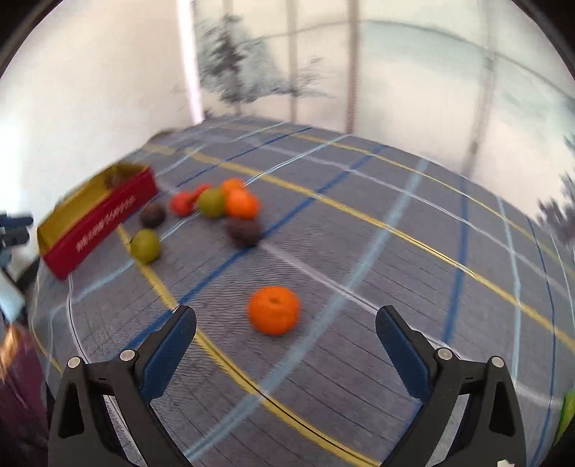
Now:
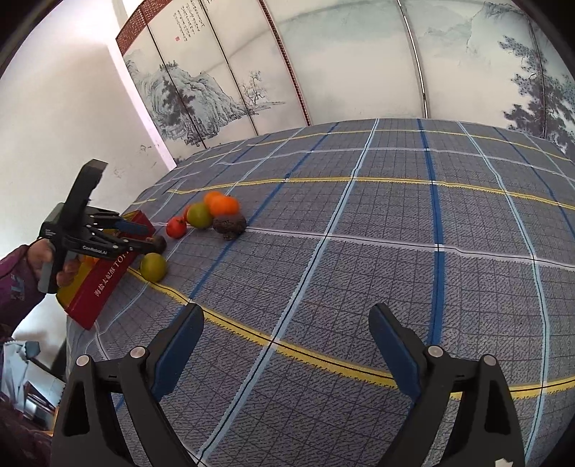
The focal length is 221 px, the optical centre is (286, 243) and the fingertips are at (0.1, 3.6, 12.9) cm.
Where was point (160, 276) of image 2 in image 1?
[150, 258]
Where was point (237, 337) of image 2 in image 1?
[223, 374]
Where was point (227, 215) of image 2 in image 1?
[244, 221]
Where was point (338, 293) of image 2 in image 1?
[339, 365]
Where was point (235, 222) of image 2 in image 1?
[252, 232]
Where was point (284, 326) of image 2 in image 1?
[276, 381]
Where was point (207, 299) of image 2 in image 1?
[199, 314]
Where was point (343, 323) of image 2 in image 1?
[334, 398]
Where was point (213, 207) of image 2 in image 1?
[231, 203]
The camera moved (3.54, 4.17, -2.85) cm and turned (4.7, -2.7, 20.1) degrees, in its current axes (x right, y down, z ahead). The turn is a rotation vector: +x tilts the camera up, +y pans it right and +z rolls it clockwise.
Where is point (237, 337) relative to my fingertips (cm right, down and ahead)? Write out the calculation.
Match in image 1: (223, 374)
Lens distortion: too large to triangulate
Estimated depth ≈ 15.5 cm
Right of the camera ≈ -3.8 cm
Down from the camera ≈ 7.2 cm
Offset = (right, down, depth) - fingertips = (-3.8, 7.2, 15.5) - (0.1, 3.6, 12.9) = (-3.9, 3.6, 2.6) cm
Between the fingers? no
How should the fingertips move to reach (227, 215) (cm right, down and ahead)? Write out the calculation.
Match in image 1: (244, 221)
Lens distortion: small
Corrected for the turn = (244, 221) rotated by (-4.7, 2.7, -20.1) degrees = (253, 253)
Shift in y = 253 - 215 = 38 px
Pixels from centre = 253 - 243 = 10 px
Depth = (focal length * move down - pixels from centre * move ahead) / shift = (221 * 4.17 - 10 * (-2.85)) / 38 = (921.57 - (-28.5)) / 38 = 950.07 / 38 = 25.0 cm
Right of the camera ≈ -6.9 cm
Down from the camera ≈ -3.2 cm
Offset = (right, down, depth) - fingertips = (-6.9, -3.2, 25.0) - (0.1, 3.6, 12.9) = (-7.0, -6.8, 12.1) cm
Between the fingers? no
